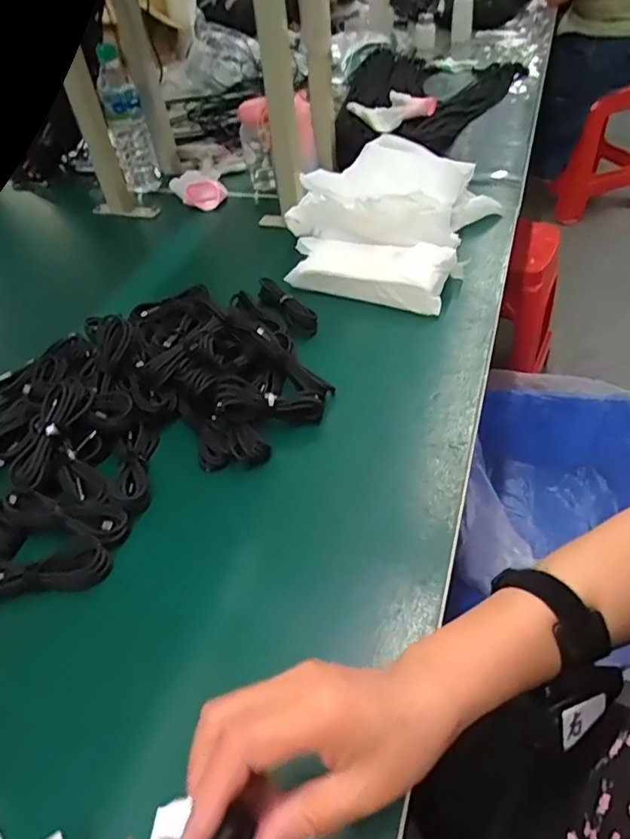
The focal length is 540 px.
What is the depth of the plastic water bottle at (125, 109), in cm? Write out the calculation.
Opposite edges: (102, 43), (146, 194)
True size: about 26.6 cm
Size in pixels = sqrt((146 - 102)^2 + (194 - 43)^2) = 157 px
Depth = focal length * true size / size in pixels = 540 * 26.6 / 157 = 91.5 cm
